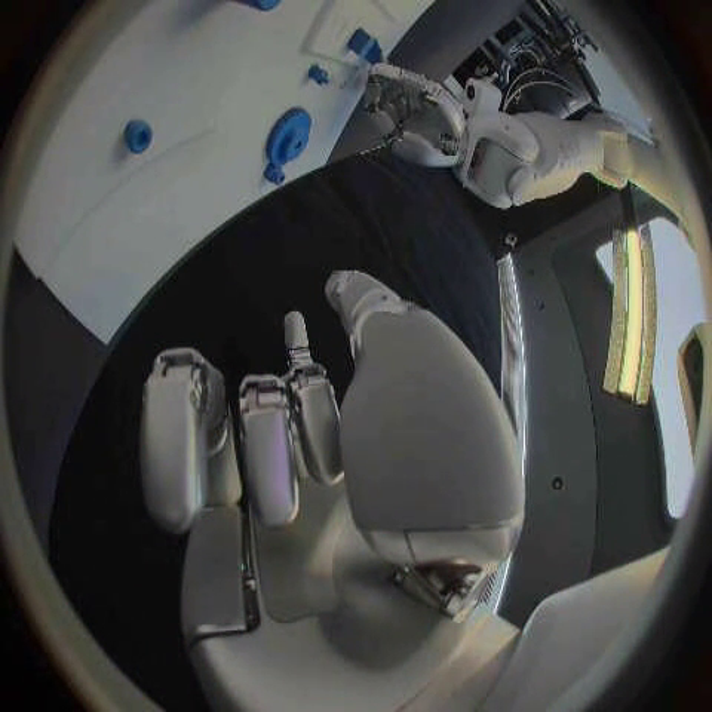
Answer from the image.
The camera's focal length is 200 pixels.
the point at (301, 220) camera depth	10.4 inches.
the point at (238, 211) distance from viewpoint	7.5 inches.
camera-to-point at (281, 159) distance	6.8 inches.
farther from lens, the point at (241, 172) or the point at (330, 155)	The point at (330, 155).
the point at (241, 172) to the point at (238, 211) dist	1.9 inches.
depth of the point at (316, 163)	10.8 inches.
camera depth of the point at (220, 244)	7.2 inches.
